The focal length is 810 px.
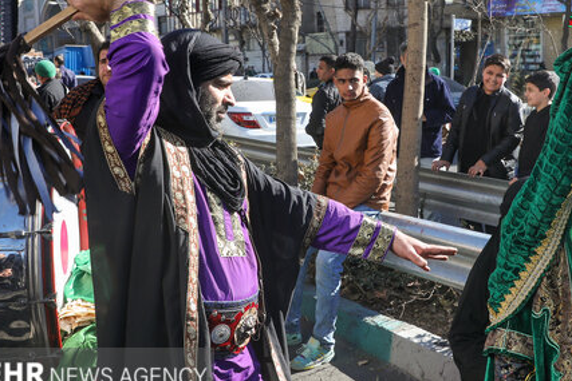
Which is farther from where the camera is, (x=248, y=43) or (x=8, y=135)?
(x=248, y=43)

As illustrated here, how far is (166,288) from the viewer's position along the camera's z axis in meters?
2.28

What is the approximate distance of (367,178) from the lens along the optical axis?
5.27m

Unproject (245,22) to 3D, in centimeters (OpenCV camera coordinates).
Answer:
(-205, -867, 4216)

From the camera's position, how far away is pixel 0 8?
23.4 feet

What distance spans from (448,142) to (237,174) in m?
5.14

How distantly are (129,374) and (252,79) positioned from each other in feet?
43.5

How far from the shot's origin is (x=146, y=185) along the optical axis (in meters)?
2.35

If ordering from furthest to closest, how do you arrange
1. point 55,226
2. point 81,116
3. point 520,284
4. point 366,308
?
point 366,308, point 81,116, point 55,226, point 520,284

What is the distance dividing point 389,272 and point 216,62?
3586mm

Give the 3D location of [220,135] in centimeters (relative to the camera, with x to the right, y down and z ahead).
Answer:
(-21, -18, 267)

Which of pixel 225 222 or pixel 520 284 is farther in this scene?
pixel 225 222

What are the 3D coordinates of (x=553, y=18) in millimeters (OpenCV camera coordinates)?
(11586, -7480, 34688)

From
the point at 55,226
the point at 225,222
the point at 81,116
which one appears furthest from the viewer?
the point at 81,116

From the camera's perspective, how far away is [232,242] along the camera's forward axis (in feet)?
8.35

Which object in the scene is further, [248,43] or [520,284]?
[248,43]

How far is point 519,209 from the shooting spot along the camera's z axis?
221cm

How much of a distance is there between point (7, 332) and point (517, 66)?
94.4 feet

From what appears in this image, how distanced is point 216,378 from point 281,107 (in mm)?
4224

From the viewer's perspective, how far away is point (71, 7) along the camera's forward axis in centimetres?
259

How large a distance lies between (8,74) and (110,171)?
1.77 feet

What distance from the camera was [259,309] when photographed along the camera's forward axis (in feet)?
8.56

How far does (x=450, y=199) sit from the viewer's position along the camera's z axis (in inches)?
272
